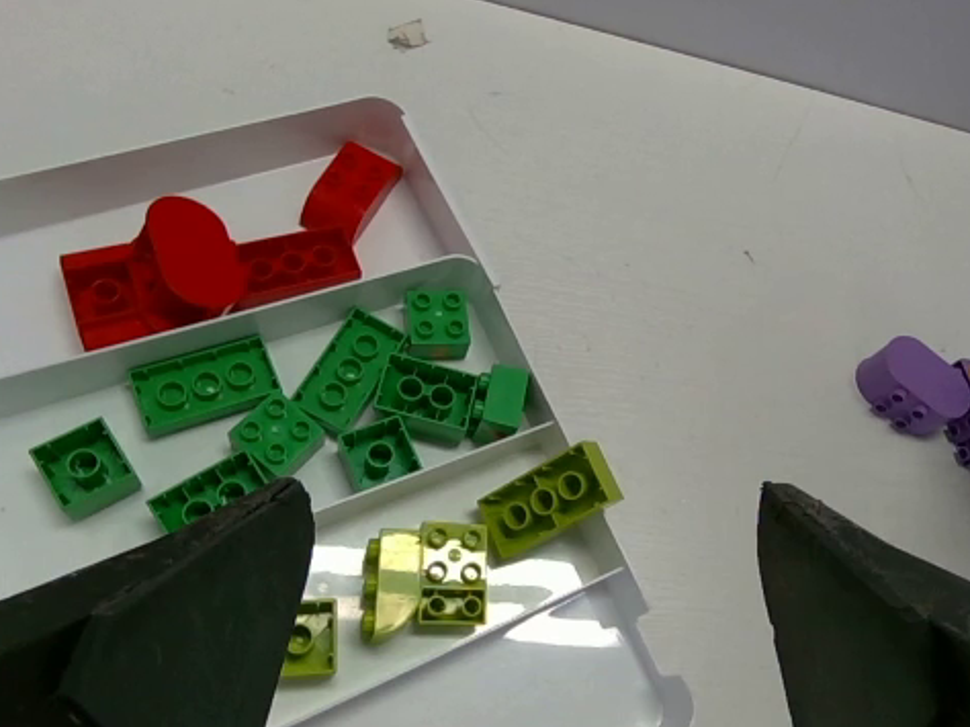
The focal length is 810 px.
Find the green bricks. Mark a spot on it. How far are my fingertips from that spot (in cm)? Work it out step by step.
Where the fingertips would meet: at (530, 499), depth ~ 14.9 cm
Green bricks: at (312, 402), depth ~ 40.0 cm
Forward = object depth - fingertip depth = 40.0 - 14.9 = 25.1 cm
Right of the fingertips ~ -11.8 cm
Down from the fingertips ~ -2.0 cm
Total distance = sqrt(forward**2 + right**2 + down**2) = sqrt(25.1**2 + (-11.8)**2 + (-2.0)**2) = 27.8 cm
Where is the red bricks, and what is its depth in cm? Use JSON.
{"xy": [187, 269], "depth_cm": 37.0}
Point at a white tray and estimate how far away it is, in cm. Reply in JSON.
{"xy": [596, 709], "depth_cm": 38.9}
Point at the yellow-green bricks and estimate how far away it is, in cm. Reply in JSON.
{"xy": [545, 500], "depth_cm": 39.2}
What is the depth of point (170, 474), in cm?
37.6
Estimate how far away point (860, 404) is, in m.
0.509
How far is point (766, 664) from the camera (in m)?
0.425
